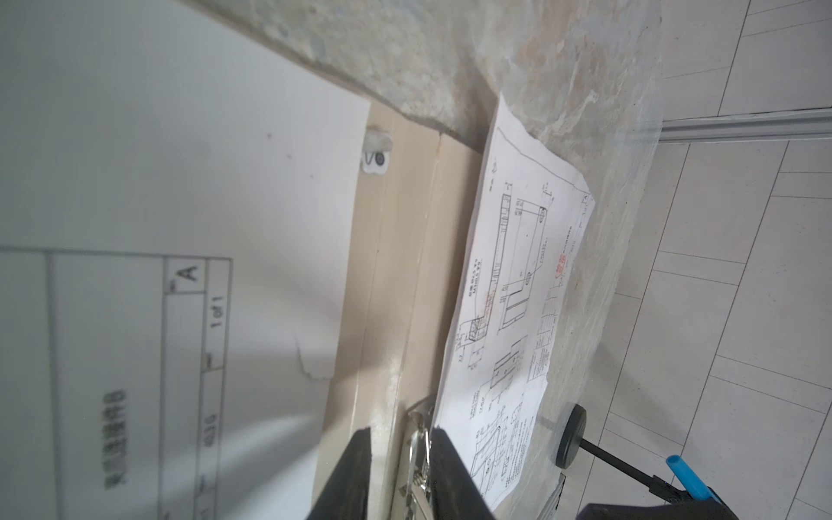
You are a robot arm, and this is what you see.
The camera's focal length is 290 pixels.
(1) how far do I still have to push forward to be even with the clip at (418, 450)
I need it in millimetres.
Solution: 24 millimeters
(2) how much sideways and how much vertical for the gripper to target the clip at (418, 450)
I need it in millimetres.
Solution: 8 millimeters right / 40 millimeters down
